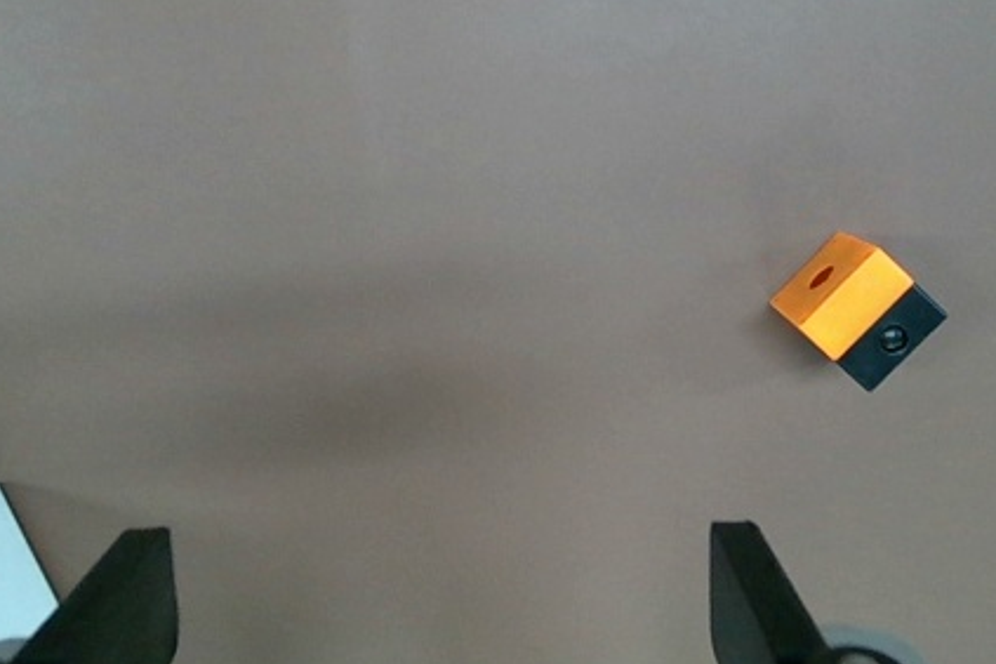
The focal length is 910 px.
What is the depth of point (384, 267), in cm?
65.2
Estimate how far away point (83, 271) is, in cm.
65.9
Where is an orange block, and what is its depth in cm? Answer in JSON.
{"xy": [851, 286], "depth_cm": 57.2}
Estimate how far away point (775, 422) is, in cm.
65.9
